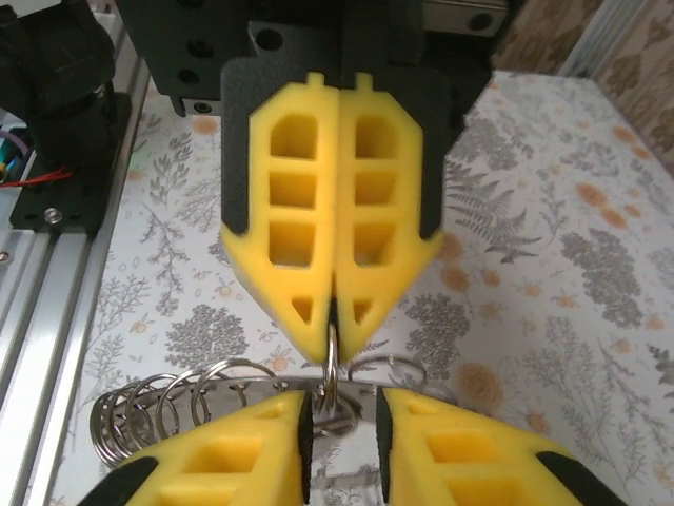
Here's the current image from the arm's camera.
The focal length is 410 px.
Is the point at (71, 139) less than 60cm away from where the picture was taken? yes
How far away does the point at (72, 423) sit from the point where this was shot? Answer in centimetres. 27.9cm
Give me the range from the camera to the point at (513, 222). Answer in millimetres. 466mm
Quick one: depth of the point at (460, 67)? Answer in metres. 0.125m
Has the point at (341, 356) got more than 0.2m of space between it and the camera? no
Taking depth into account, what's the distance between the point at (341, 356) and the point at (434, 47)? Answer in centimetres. 9.3cm
